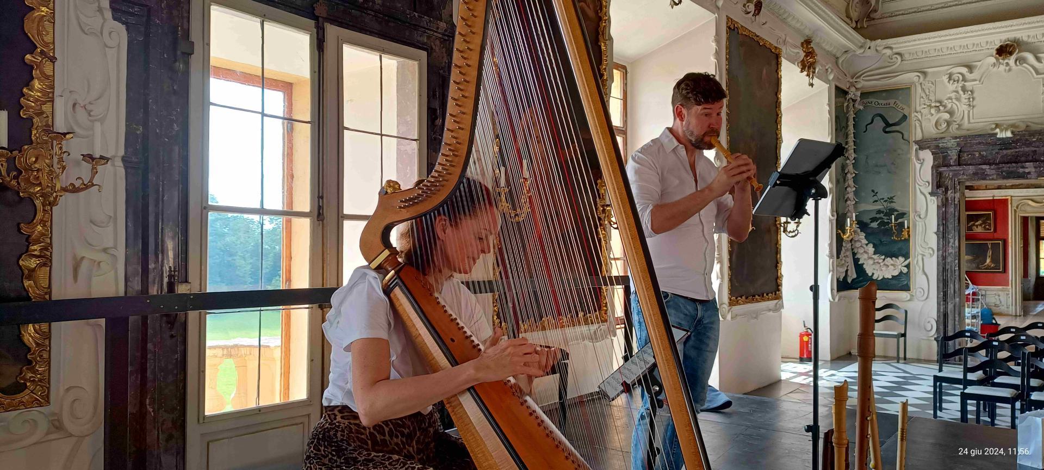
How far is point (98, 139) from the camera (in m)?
2.209
